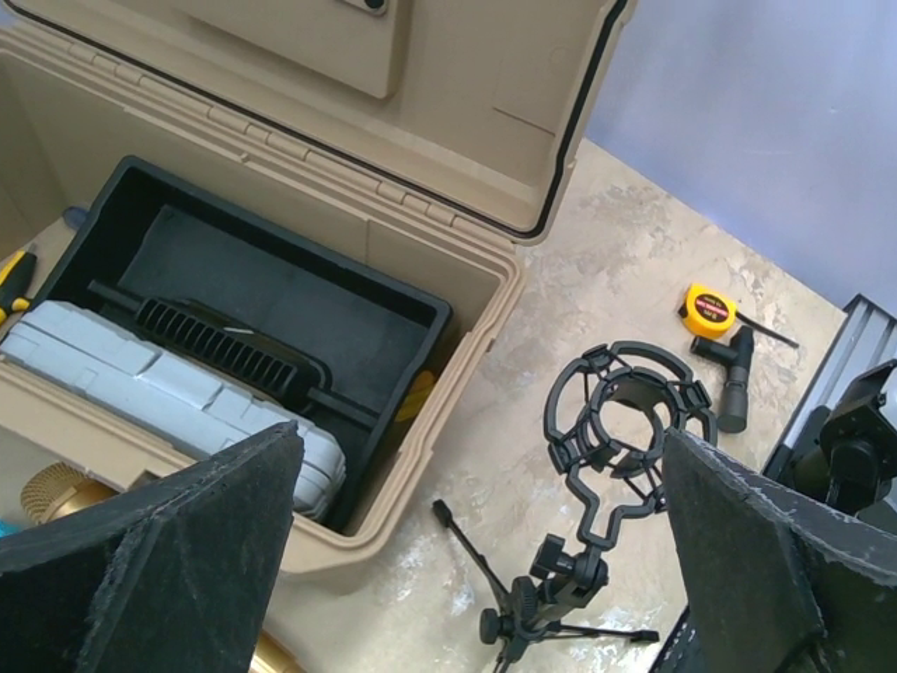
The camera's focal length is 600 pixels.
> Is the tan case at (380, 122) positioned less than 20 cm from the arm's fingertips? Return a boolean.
false
